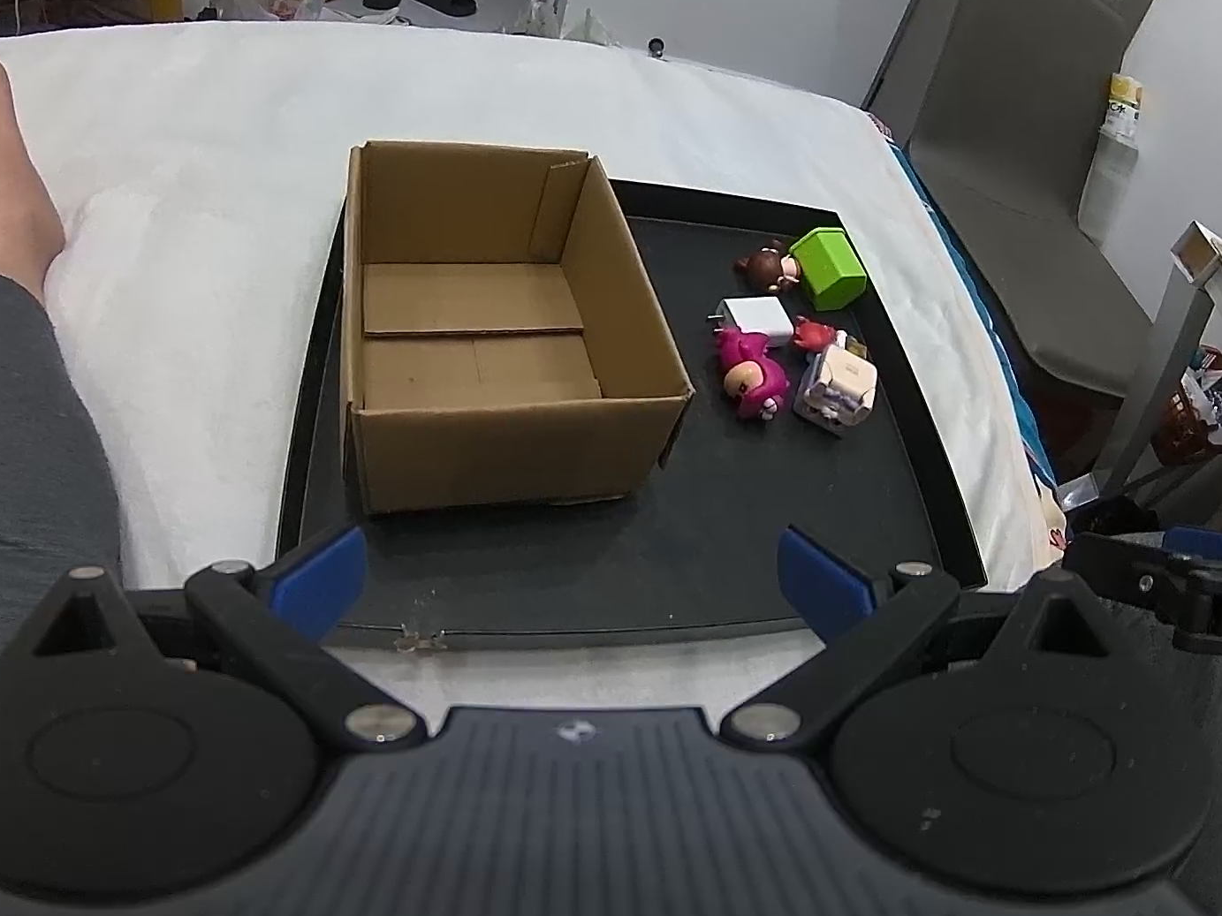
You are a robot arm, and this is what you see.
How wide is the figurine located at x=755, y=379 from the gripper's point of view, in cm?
Just about 3.7 cm.
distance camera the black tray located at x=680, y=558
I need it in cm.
About 36.2 cm from the camera.
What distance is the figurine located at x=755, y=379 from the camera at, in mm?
About 412 mm from the camera.
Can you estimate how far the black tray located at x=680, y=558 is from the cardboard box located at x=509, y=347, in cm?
Around 16.8 cm.
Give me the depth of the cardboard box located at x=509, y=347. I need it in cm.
41.9 cm from the camera.
